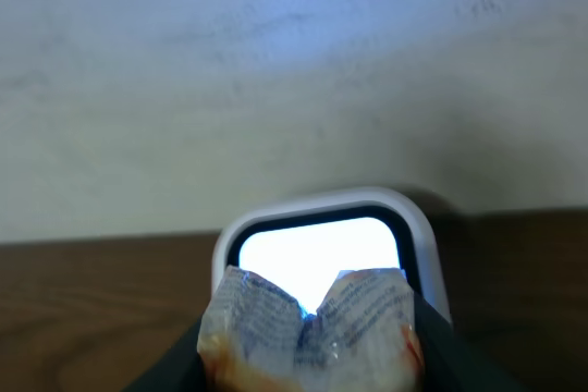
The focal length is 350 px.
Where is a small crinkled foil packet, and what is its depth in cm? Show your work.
Pixel: (272, 347)
Endpoints: (200, 329), (413, 329)
Size in the image = 413 − 200 = 213 px
Physical size ≈ 4.4 cm
Depth = focal length × physical size / size in the image = 350 × 4.4 / 213 = 7.2 cm
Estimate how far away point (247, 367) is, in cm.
6.7
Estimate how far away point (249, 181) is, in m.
0.210
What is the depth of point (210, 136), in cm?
18.4
